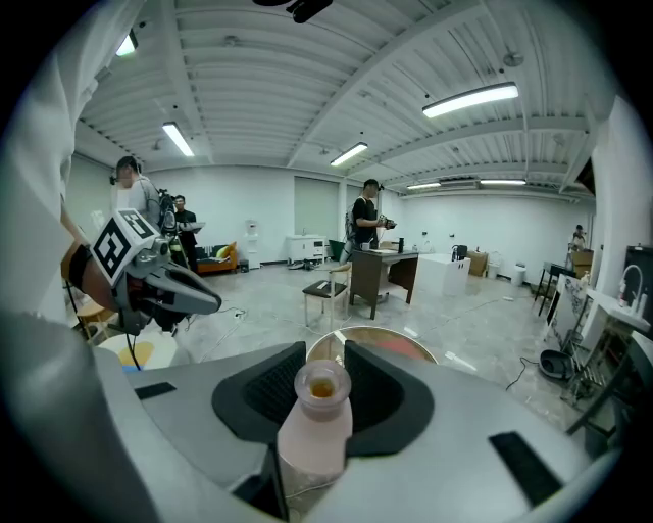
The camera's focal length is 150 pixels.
Is the distance from the camera to pixel (211, 218) greater than the distance to pixel (295, 226)?
Answer:
no
i need the depth for pixel (344, 132)
Answer:
8ft
is the camera less than 20ft away from pixel (416, 163)
Answer:
yes
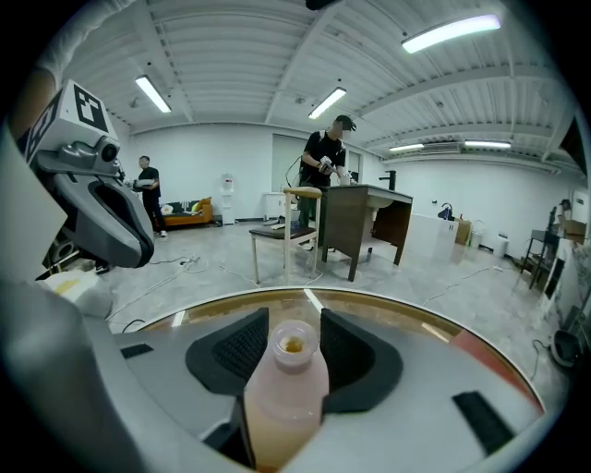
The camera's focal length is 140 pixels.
Is the distance from the camera to the person at pixel (329, 153) greater than the distance to pixel (229, 211)?
Answer:
no
i need the depth for pixel (233, 214)
Answer:
11ft
is the camera less than 0.3ft away from pixel (199, 309)
Answer:
no
